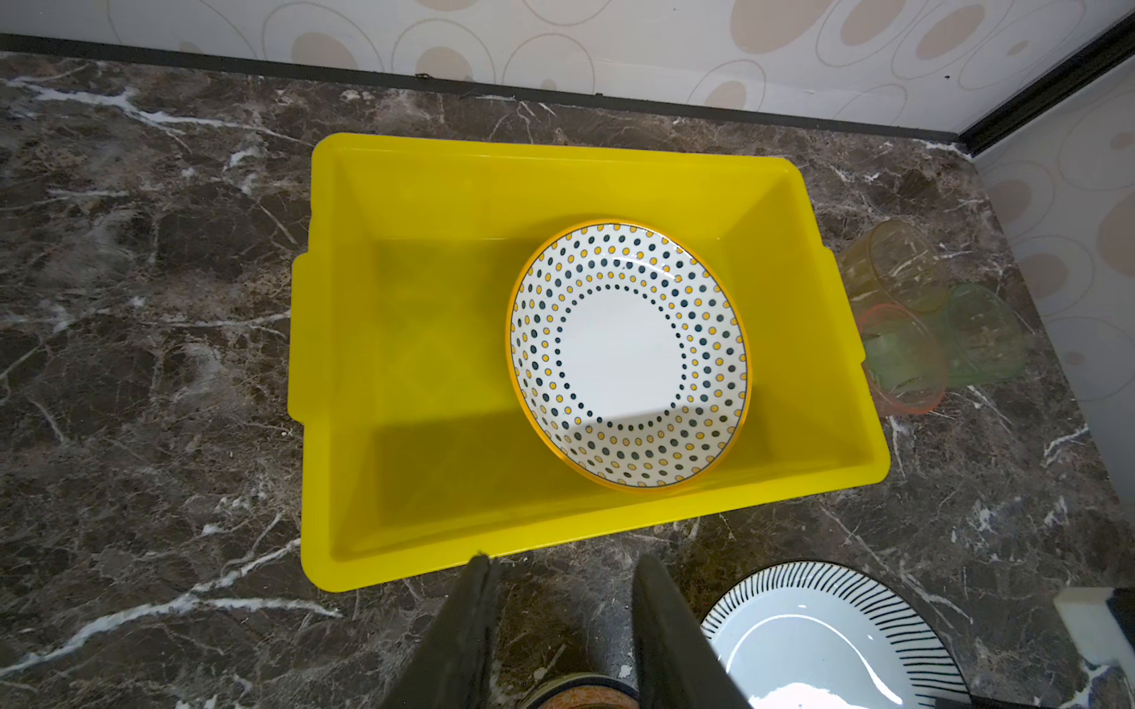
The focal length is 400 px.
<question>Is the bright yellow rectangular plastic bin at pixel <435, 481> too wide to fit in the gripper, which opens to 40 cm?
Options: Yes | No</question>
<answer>No</answer>
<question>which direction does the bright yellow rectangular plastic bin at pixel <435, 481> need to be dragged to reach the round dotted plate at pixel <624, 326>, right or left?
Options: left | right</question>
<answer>right</answer>
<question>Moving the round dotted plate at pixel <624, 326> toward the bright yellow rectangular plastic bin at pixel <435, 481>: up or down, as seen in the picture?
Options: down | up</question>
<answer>down</answer>
